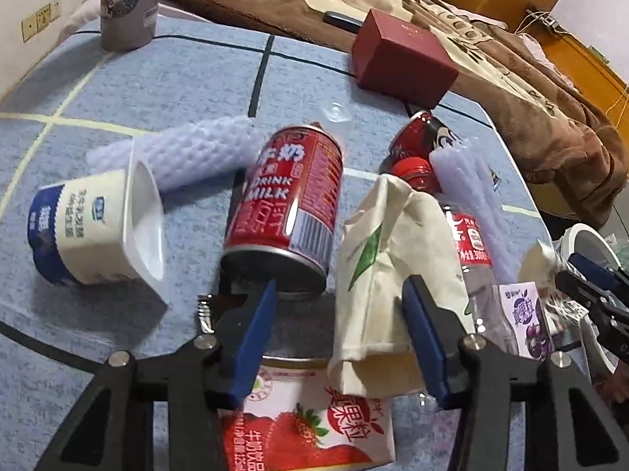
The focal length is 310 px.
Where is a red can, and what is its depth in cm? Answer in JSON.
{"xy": [280, 235], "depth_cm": 12.2}
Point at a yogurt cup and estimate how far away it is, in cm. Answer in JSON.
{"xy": [95, 229], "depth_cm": 8.8}
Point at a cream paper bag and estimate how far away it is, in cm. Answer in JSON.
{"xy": [398, 235], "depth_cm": 12.6}
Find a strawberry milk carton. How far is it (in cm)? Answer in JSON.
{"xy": [296, 428], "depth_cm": 8.7}
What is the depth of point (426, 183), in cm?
18.2
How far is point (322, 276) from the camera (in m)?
0.128
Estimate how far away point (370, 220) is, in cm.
12.4
